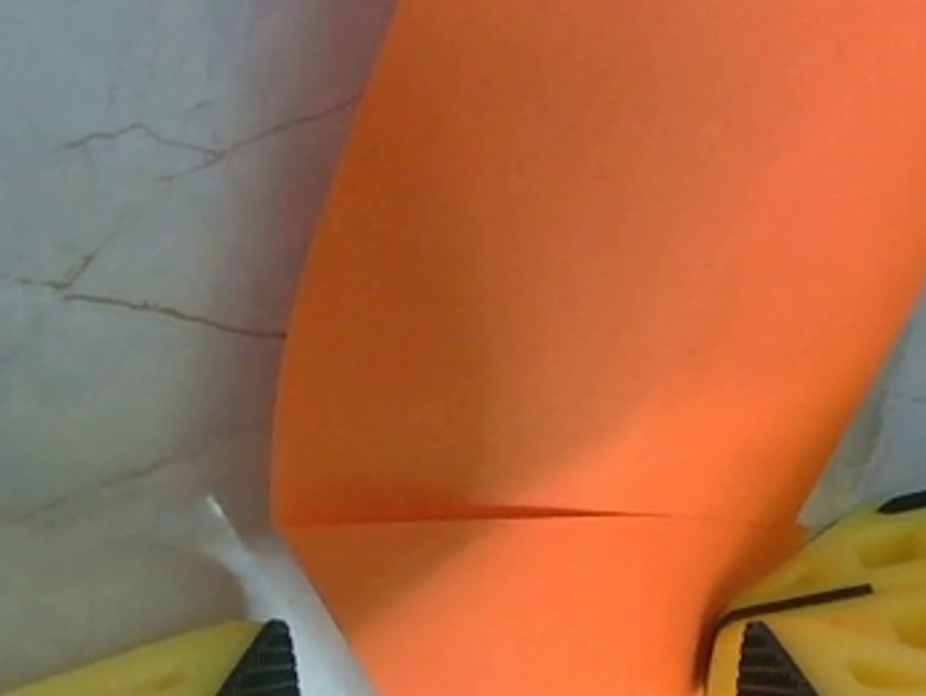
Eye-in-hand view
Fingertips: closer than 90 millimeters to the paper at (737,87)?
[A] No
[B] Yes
B
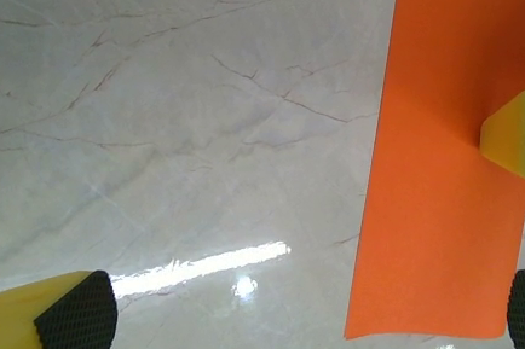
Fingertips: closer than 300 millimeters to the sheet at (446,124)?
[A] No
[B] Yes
B
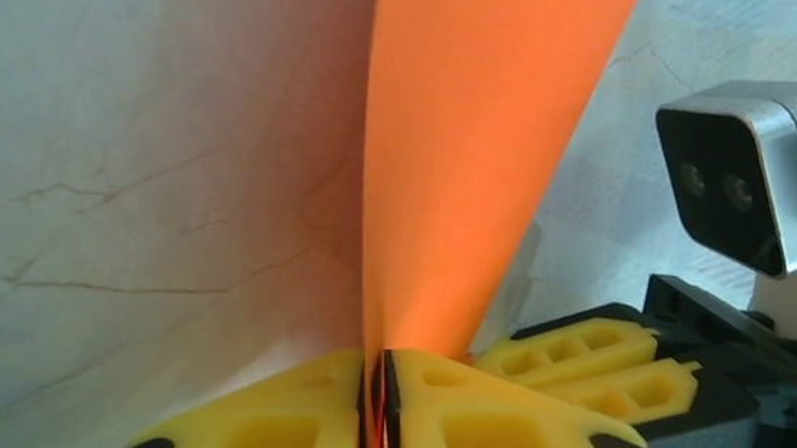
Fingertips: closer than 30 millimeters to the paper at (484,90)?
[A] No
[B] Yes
A
